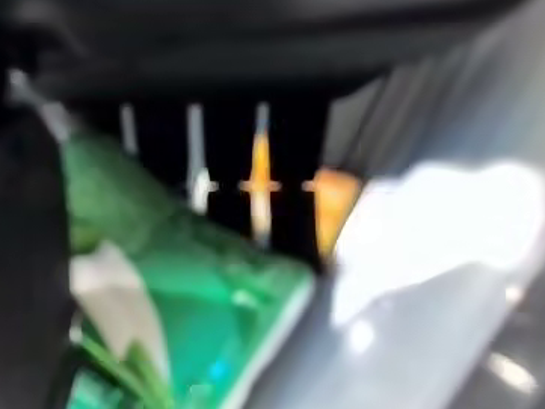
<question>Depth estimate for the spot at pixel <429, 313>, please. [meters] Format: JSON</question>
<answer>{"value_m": 0.145}</answer>
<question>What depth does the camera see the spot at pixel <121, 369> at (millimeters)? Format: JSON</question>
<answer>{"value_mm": 88}</answer>
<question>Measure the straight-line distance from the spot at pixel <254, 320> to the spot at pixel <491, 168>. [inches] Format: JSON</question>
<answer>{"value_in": 3.5}</answer>
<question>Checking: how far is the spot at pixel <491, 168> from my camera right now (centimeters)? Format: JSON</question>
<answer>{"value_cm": 14.1}</answer>
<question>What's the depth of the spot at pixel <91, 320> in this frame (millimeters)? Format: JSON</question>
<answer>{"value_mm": 86}</answer>
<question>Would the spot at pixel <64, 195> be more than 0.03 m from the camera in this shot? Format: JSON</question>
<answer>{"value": true}</answer>
